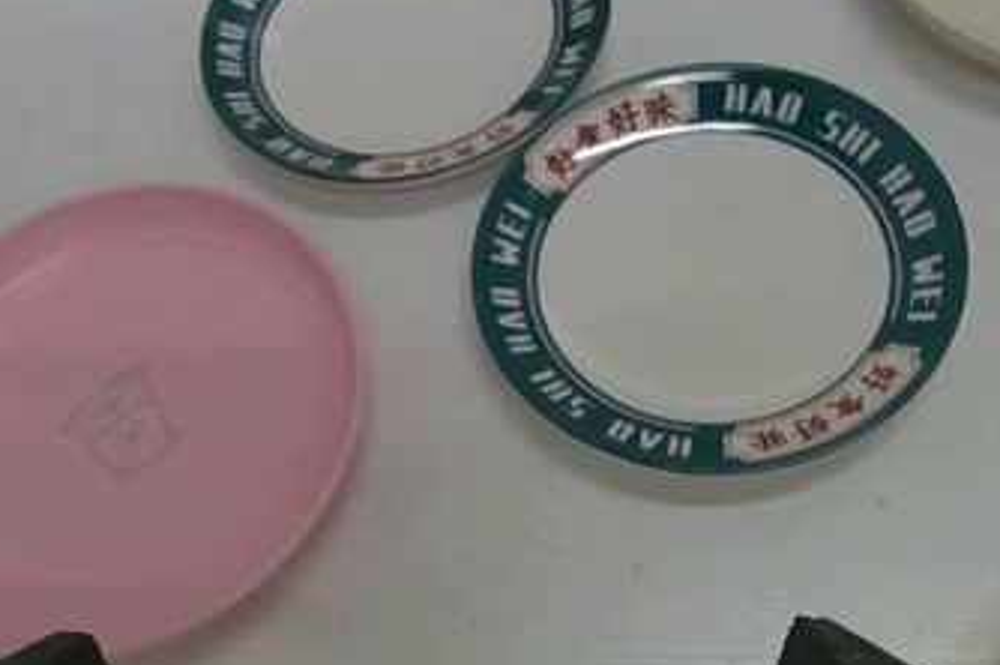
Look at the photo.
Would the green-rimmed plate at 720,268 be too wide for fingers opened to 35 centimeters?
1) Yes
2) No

2) No

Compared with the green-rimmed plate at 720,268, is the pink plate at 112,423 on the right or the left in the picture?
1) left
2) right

1) left

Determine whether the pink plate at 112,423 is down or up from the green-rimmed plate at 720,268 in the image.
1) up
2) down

2) down

